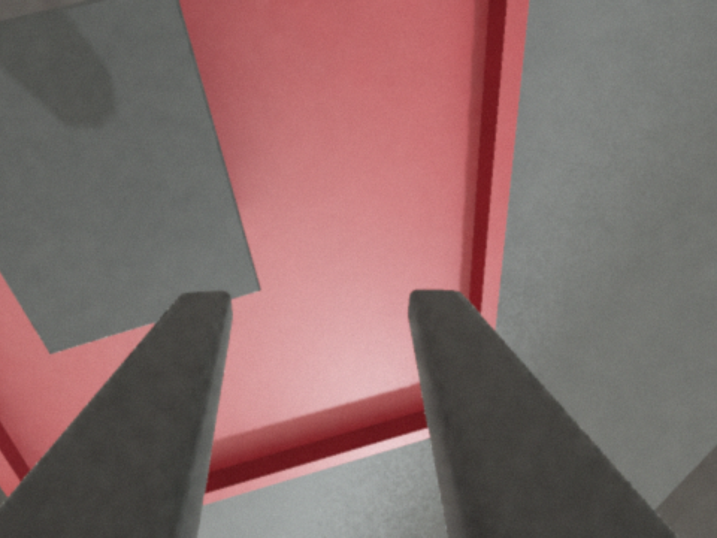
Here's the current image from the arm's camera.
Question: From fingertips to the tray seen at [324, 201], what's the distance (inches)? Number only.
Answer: 2.0

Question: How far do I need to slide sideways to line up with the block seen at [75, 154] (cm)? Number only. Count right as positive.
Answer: -3.8

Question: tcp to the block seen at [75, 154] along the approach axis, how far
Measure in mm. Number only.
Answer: 9

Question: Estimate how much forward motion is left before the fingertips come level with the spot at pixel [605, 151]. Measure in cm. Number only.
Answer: 7.5

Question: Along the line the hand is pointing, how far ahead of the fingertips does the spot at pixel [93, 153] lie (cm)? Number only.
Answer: 1.0

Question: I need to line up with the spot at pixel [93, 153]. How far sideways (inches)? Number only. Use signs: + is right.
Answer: -1.4

